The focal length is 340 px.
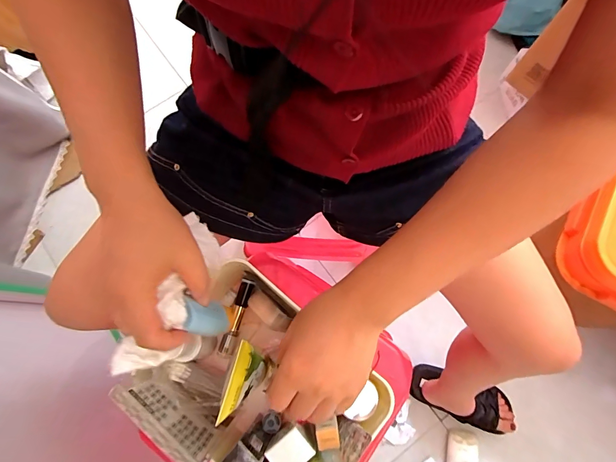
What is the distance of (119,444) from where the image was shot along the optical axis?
72.5 cm

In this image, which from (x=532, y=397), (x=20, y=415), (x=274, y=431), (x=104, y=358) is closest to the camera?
(x=274, y=431)

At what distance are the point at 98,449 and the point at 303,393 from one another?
0.661 m

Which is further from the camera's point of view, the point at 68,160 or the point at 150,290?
the point at 68,160

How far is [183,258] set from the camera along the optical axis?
0.282 meters

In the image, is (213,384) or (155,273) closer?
(155,273)

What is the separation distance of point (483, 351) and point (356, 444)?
0.964ft

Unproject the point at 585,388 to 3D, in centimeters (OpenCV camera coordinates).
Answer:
(72.1, 40.9, 89.4)

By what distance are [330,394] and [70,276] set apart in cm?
39.1

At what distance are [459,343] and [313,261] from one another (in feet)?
1.334

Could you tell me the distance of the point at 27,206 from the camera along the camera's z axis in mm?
964

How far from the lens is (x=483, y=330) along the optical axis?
0.475m

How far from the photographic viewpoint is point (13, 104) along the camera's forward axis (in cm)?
96.1

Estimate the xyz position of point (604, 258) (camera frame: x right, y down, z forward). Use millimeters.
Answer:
(502, 46, 583)

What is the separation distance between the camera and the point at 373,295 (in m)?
0.260

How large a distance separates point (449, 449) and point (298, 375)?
30.22 inches

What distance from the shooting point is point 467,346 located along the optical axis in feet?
1.921

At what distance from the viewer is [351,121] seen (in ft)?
0.950

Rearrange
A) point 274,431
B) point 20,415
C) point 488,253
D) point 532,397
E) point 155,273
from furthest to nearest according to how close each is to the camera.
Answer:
1. point 532,397
2. point 20,415
3. point 274,431
4. point 155,273
5. point 488,253

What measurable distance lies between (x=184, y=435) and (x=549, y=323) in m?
0.435

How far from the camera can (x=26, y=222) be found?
3.161ft

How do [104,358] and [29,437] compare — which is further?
[104,358]

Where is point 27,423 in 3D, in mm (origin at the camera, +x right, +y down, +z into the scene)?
(-485, 333, 596)
